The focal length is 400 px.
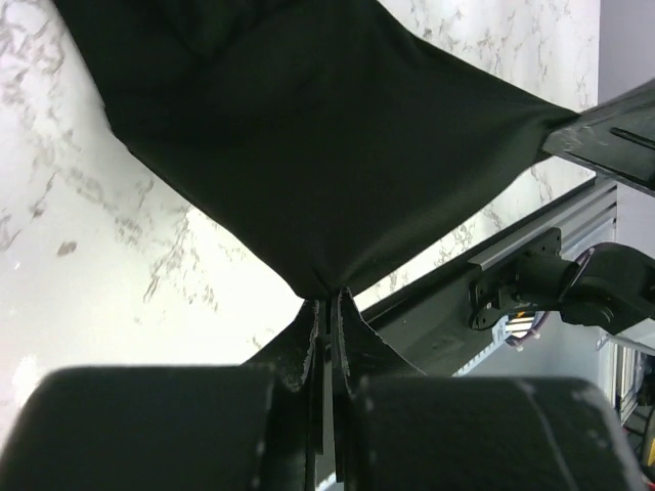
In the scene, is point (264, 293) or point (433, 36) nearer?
point (264, 293)

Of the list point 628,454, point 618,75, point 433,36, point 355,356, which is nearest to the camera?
point 628,454

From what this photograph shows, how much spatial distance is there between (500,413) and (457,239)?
17.02 inches

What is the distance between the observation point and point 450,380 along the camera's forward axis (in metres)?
0.033

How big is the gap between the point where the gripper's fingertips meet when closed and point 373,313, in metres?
0.245

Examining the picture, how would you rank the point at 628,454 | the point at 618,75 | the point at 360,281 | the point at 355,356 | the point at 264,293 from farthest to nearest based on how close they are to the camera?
the point at 618,75 → the point at 264,293 → the point at 360,281 → the point at 355,356 → the point at 628,454

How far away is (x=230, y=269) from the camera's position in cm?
29.3

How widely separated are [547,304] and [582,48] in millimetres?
351

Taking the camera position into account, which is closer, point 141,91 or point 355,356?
point 355,356

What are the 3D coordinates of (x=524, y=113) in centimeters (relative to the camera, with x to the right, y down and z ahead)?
(11.3, -7.9, 23.6)

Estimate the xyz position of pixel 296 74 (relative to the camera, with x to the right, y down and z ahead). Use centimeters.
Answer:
(-2.4, -11.2, 25.9)

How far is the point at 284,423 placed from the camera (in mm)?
45

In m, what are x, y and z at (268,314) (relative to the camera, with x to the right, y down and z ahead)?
(-0.051, 0.054, 0.319)

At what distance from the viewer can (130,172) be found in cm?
24.4

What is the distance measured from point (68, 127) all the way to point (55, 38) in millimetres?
46

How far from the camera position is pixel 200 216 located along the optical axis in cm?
27.4

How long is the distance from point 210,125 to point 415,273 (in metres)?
0.254

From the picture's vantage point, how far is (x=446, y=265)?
1.450 feet

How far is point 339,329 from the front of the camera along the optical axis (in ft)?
0.331

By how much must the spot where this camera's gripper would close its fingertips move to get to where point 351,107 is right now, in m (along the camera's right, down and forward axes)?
(0.013, -0.105, 0.100)

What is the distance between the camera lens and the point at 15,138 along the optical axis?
209 millimetres

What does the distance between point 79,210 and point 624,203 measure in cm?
78.1

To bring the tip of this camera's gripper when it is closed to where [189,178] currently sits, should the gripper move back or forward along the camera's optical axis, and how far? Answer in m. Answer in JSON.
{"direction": "forward", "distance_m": 0.071}

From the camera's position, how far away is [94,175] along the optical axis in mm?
233

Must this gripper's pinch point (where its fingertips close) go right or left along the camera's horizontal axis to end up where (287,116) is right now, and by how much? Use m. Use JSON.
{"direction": "left", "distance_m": 0.027}

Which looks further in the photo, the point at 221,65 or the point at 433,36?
the point at 433,36

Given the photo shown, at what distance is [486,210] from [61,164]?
1.352 feet
